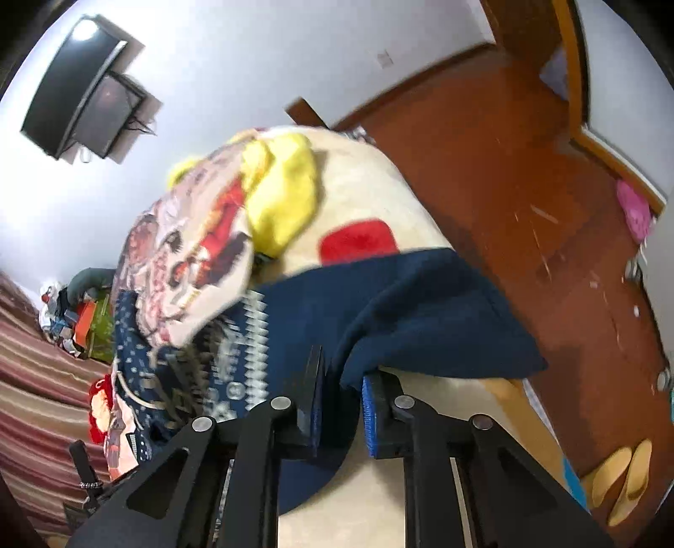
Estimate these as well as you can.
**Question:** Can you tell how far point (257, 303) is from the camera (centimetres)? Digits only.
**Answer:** 16.2

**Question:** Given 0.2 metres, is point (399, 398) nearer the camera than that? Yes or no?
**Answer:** Yes.

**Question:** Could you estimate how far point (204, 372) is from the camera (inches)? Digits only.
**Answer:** 6.4

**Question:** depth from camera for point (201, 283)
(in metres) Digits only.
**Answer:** 0.272

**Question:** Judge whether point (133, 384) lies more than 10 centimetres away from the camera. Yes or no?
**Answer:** Yes.

